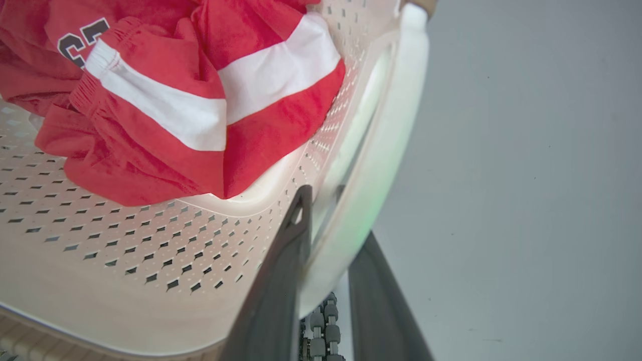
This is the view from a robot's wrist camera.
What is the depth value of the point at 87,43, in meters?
0.165 meters
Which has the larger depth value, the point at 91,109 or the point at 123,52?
the point at 91,109
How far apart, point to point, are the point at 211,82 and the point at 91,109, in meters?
0.101 meters
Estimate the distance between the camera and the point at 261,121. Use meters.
0.221 meters
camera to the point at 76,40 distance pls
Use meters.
0.164 meters
